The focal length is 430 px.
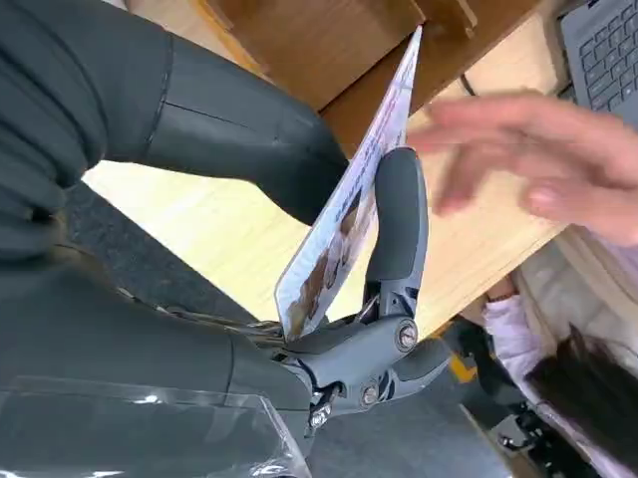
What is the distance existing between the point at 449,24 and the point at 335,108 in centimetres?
8.3

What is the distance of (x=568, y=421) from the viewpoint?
0.629m

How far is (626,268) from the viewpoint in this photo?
2.154 feet

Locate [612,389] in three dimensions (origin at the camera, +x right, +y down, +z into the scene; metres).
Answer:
(0.446, 0.230, 0.610)

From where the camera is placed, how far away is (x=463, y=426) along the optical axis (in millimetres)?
2386

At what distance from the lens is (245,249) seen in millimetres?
408

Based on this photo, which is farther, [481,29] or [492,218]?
[492,218]

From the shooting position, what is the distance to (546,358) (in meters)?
0.683

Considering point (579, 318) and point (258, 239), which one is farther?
point (579, 318)

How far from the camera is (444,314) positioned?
584 millimetres

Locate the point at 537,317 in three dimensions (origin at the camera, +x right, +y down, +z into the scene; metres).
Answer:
(0.380, 0.136, 0.714)

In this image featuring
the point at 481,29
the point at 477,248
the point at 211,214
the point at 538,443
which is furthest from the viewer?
the point at 538,443

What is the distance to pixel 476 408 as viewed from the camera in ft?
7.922

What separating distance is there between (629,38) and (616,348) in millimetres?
454

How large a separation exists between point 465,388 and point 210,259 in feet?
7.542

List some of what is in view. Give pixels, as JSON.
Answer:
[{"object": "printed card", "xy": [345, 214]}]

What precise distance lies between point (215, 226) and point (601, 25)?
427 millimetres

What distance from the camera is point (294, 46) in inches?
10.33
